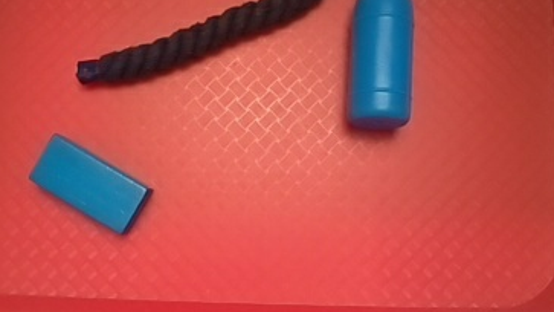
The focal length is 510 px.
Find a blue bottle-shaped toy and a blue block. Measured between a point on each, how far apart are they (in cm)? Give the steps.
Blue bottle-shaped toy: at (380, 29), depth: about 27.3 cm
Blue block: at (89, 184), depth: about 28.3 cm
Difference across the image: about 18.2 cm
Depth difference = 28.3 - 27.3 = 1.0 cm
Total distance = sqrt(difference across the image^2 + depth difference^2) = sqrt(18.2^2 + 1.0^2) = 18.2 cm
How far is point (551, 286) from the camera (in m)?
0.280
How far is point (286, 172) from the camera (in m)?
0.290
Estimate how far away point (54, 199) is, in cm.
29.1
